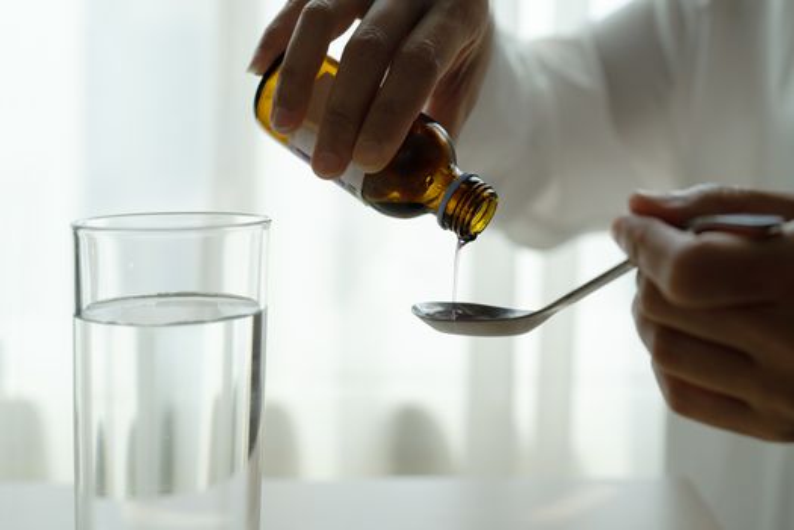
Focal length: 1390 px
The vector from the metal spoon @ <533, 320> to the glass rim @ <167, 227> has a length of one hundred sixty-two millimetres.
The z-distance from the camera to the glass rim is four hundred fifty-two millimetres.
In camera coordinates, the spot at pixel <743, 306> has a depth of four hundred ninety-nine millimetres.
